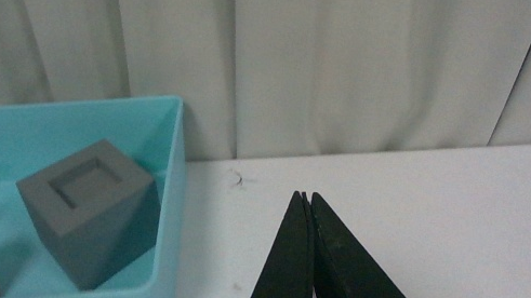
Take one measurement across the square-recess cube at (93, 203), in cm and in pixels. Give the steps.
Physical size ~ 11.6 cm
Edge pixels: (70, 155), (124, 266)
Apparent size = sqrt((124 - 70)**2 + (266 - 155)**2) = 123 px
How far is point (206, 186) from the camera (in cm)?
49.7
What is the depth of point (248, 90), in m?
0.467
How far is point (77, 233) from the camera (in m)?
0.343
